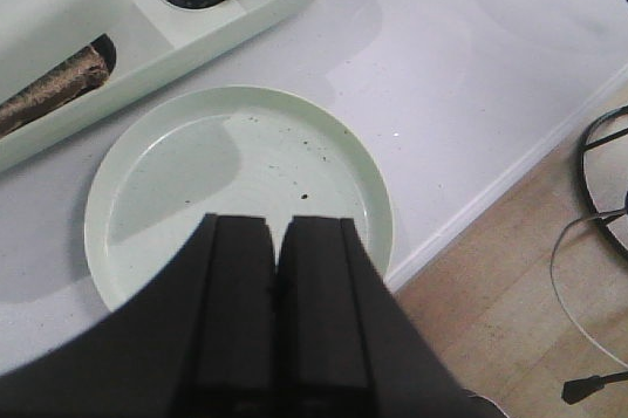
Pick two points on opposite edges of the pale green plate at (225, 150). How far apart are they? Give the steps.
Actual span ~ 18.2 cm
Edges: (87, 208), (377, 170)
Span in pixels = sqrt((377 - 87)**2 + (208 - 170)**2) = 292 px
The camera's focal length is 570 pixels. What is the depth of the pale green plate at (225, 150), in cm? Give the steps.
Distance from the camera = focal length * actual span / span in pixels = 570 * 18.2 / 292 = 35.5 cm
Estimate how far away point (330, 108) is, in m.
0.420
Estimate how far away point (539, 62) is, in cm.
46.5
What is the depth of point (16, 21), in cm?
27.5
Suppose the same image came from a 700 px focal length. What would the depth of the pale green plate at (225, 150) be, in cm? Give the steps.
Distance from the camera = focal length * actual span / span in pixels = 700 * 18.2 / 292 = 43.6 cm
